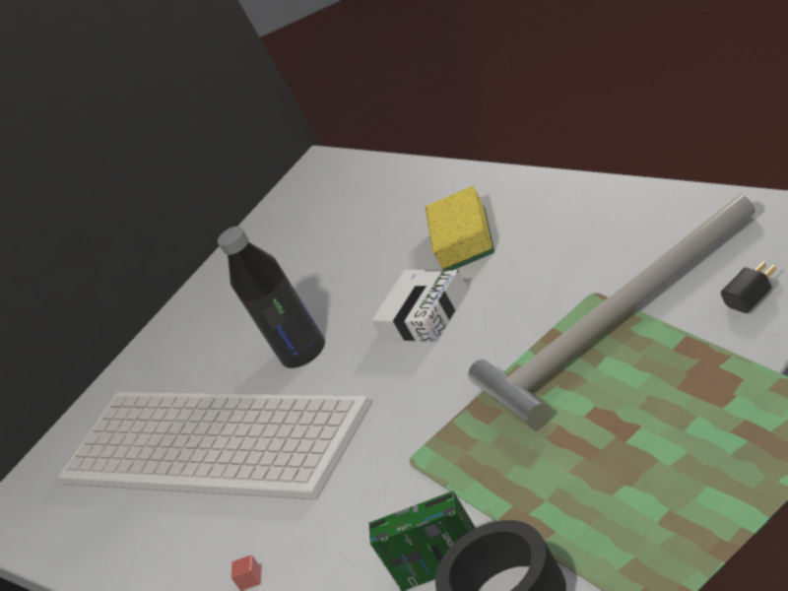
camera proximity the sponge near (459, 229) vs the box near (419, 538) ... The box.
the plug near (748, 289) observed depth ... 1.62 m.
lens-to-keyboard near (218, 442) distance ... 1.81 m.
depth at point (446, 28) ... 3.70 m.
depth to point (225, 60) ... 2.12 m.
camera-to-point (216, 175) distance ... 2.13 m.
